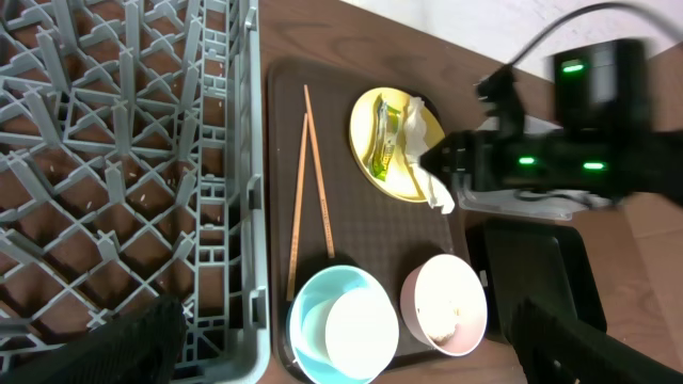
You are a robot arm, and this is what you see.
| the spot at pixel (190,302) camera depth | 31.7cm |
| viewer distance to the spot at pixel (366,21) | 59.2cm |
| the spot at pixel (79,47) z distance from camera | 33.8cm |
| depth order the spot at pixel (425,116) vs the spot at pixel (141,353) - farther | the spot at pixel (425,116) |
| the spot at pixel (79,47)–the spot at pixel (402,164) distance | 40.5cm |
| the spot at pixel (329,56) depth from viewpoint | 52.3cm |
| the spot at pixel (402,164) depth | 51.6cm |
